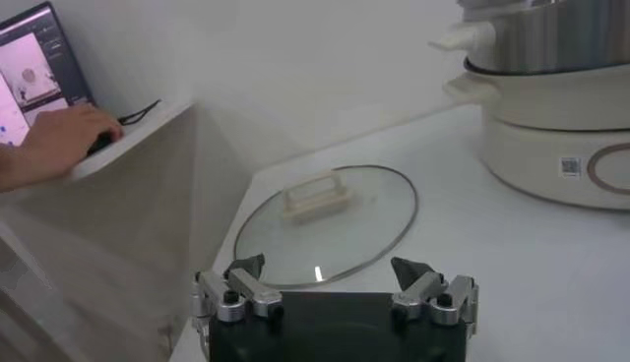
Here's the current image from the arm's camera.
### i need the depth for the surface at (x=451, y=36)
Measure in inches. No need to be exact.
13 in.

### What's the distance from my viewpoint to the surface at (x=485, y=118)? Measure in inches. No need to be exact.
15 in.

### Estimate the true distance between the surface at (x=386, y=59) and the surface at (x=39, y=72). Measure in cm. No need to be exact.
70 cm.

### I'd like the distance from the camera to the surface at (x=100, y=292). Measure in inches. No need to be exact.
39 in.

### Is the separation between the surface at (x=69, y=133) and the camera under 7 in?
Nope.

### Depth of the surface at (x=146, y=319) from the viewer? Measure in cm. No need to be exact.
103 cm.

